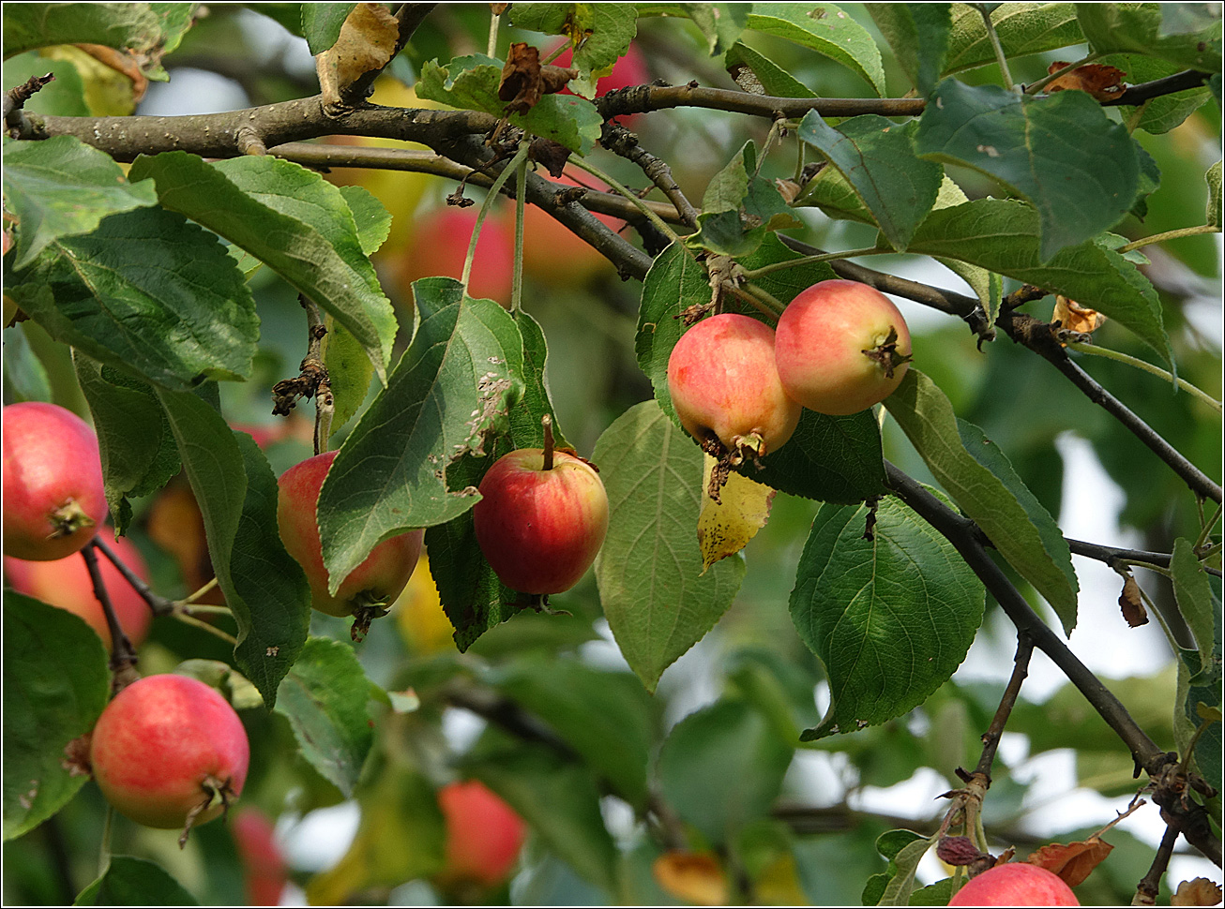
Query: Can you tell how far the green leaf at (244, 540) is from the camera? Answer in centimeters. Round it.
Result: approximately 51 cm
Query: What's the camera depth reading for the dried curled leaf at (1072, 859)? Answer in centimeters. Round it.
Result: approximately 47 cm
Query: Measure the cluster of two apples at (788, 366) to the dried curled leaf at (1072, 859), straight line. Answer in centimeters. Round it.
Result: approximately 15 cm
